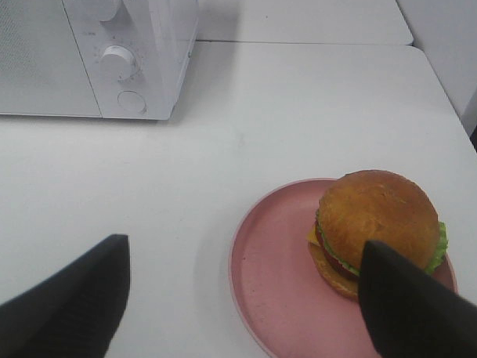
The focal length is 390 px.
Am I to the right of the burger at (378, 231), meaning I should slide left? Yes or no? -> No
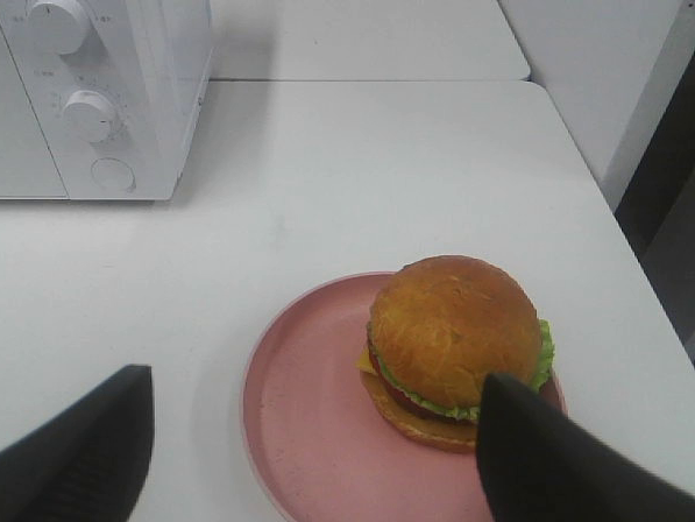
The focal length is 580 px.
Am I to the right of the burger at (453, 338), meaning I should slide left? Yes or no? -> No
